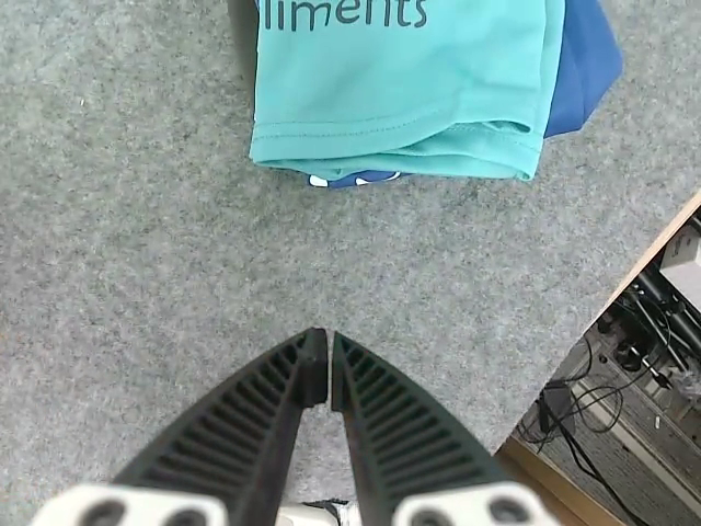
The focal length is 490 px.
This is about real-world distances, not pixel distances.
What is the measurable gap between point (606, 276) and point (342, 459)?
0.185 meters

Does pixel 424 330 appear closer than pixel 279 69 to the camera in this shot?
No

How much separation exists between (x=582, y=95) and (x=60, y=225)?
26.6cm

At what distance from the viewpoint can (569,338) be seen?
28.3cm

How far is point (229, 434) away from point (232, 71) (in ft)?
0.754

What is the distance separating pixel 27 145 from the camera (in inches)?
10.19

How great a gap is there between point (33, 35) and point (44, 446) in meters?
0.217

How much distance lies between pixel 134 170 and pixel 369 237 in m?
0.132

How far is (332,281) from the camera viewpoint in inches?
10.85

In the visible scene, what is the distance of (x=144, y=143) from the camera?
0.266 metres

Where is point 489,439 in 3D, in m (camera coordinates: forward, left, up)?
(0.263, -0.068, -0.093)

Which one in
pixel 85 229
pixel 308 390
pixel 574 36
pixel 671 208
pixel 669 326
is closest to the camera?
pixel 308 390

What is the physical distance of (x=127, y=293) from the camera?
0.265m

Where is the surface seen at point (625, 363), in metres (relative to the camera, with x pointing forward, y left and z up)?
(1.151, -0.614, -0.231)

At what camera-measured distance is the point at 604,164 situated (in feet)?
0.968

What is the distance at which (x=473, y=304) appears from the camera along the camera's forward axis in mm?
281

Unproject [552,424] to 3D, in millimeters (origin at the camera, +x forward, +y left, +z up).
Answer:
(1132, -437, -367)

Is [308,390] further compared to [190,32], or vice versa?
[190,32]

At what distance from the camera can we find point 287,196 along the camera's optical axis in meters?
0.275

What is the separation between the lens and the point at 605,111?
0.968 feet

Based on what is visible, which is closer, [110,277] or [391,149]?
[391,149]

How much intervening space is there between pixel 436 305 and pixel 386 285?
0.031m

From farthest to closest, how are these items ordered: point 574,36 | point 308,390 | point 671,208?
1. point 671,208
2. point 574,36
3. point 308,390
